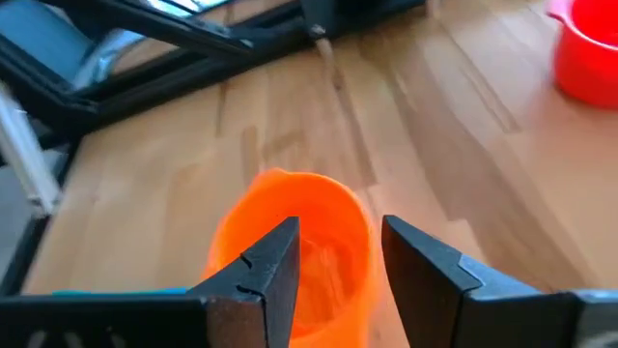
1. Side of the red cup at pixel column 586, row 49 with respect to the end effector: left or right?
right
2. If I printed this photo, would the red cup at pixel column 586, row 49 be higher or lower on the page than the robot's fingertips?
higher
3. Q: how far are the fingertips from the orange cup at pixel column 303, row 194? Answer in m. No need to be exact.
~0.07 m
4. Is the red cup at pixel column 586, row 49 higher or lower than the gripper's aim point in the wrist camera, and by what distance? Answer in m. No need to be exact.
0.06 m up
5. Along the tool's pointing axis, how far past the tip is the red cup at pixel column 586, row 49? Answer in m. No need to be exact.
~0.09 m
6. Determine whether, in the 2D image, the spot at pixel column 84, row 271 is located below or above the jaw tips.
below
